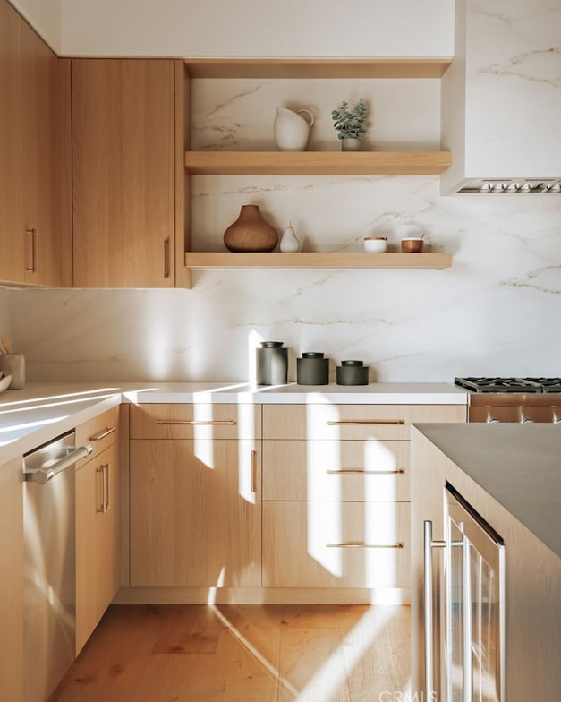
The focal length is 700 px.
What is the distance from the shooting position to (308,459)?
292 cm

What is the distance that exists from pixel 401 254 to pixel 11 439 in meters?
1.94

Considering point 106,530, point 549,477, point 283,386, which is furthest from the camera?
point 283,386

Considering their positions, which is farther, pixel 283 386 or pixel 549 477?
pixel 283 386

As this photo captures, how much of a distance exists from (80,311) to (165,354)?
459 mm

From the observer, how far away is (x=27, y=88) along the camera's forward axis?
2692 millimetres

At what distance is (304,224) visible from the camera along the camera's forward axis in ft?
11.2

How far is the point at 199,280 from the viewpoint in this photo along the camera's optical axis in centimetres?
342

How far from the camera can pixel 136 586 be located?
9.57ft

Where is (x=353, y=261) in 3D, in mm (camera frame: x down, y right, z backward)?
(-397, 327, -3137)

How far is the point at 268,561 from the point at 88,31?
238 centimetres

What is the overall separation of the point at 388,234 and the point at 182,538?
171 cm

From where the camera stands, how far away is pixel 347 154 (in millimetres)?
3113

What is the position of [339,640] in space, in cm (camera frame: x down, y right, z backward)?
(109, 22, -267)

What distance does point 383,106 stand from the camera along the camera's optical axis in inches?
133

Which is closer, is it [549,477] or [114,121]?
[549,477]

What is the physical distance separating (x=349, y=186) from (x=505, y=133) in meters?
0.76

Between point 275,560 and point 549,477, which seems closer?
point 549,477

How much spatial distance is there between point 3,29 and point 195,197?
45.9 inches

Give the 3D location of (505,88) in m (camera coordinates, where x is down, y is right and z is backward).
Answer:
(-1.10, 0.94, -2.95)

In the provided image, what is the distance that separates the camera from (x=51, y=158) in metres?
3.00

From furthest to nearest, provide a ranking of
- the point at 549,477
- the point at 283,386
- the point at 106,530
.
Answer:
1. the point at 283,386
2. the point at 106,530
3. the point at 549,477

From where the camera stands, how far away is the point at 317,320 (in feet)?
11.2
